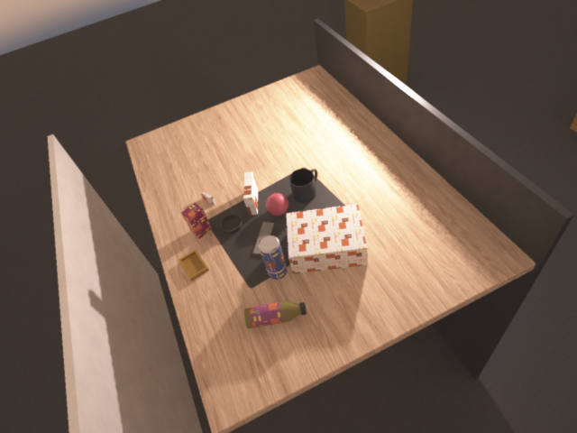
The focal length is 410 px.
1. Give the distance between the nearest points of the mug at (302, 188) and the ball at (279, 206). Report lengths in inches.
1
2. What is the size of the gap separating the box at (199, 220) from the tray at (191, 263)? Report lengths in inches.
2
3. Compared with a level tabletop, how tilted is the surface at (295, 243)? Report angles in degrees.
0
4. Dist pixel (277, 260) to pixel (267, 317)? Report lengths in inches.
6
